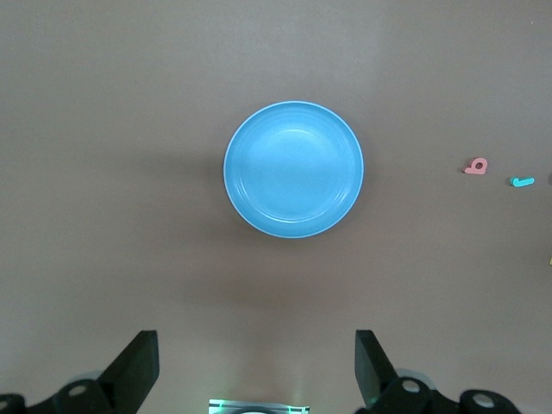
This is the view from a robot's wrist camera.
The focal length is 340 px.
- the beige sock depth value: no beige sock in this image
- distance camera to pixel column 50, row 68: 44.1 centimeters
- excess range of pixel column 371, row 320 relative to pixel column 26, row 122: 12.2 centimeters
